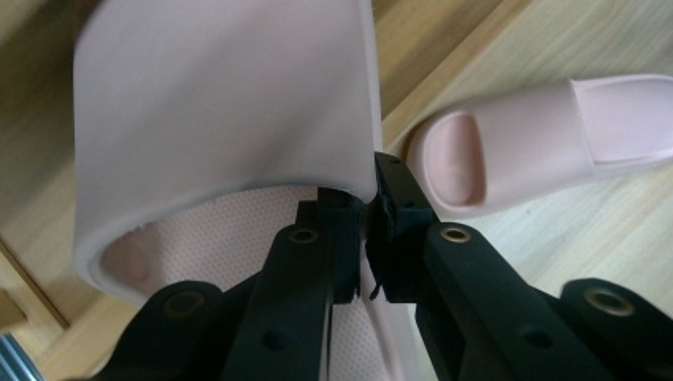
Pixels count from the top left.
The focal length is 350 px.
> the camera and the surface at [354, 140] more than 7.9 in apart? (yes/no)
No
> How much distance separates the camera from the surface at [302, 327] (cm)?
Roughly 5.5 cm.
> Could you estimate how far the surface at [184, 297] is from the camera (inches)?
Close to 2.5 in.
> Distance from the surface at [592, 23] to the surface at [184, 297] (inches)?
Around 17.2 in.
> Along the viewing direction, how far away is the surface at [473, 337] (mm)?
That's 56 mm.
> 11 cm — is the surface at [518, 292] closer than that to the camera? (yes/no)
Yes
